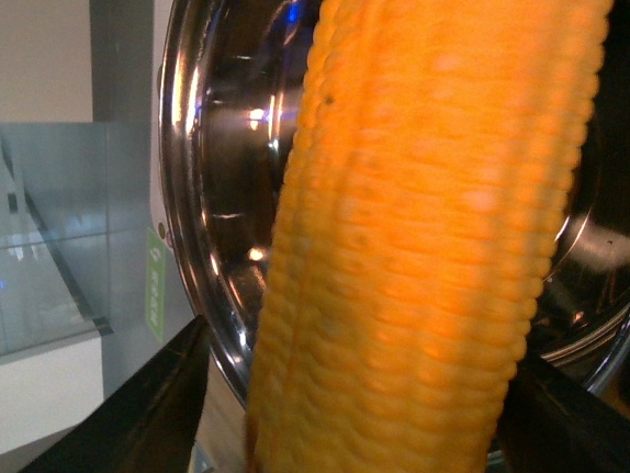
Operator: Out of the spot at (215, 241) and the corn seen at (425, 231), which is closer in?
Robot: The corn seen at (425, 231).
